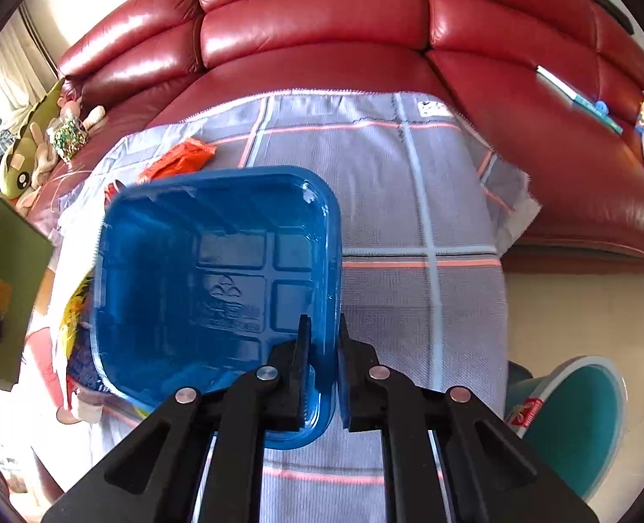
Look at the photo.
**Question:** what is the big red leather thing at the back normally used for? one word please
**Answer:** sitting

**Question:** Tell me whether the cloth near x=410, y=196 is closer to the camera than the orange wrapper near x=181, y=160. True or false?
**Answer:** True

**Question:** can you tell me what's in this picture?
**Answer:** a black gripper is reaching toward a blue plastic tray on a checked grey-blue cloth, with a shiny red sofa behind it and a teal bucket-like container off to the right.

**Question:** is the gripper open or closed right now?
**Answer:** it looks slightly open, with a narrow gap between its fingers.

